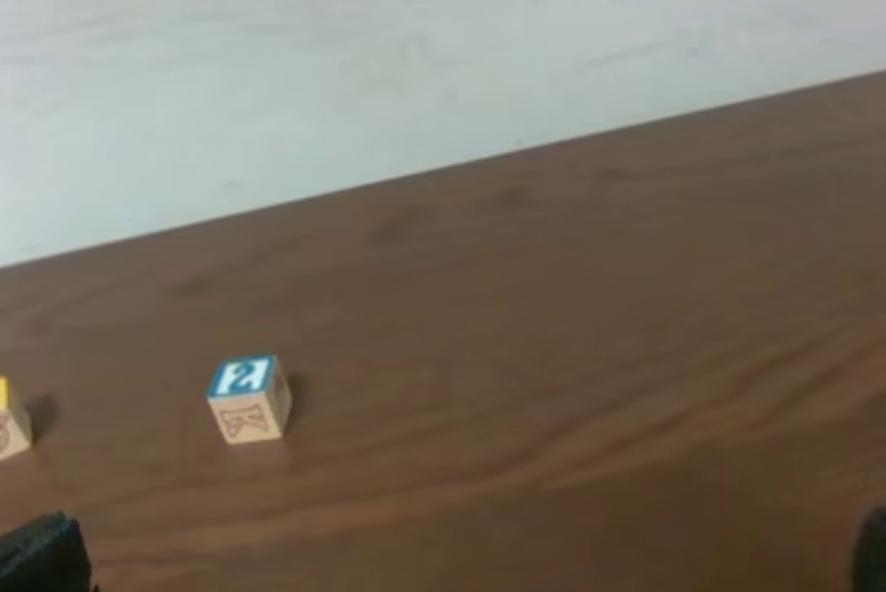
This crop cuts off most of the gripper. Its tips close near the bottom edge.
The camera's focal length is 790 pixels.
- Test item: indicate whether the block seen at (249, 392) is located left or right of the gripper.
= left
- Suppose you drive the end effector forward by 600 millimetres. Would you still come up short of the block seen at (249, 392)? Write 1 for yes and 0 for no.
= 0
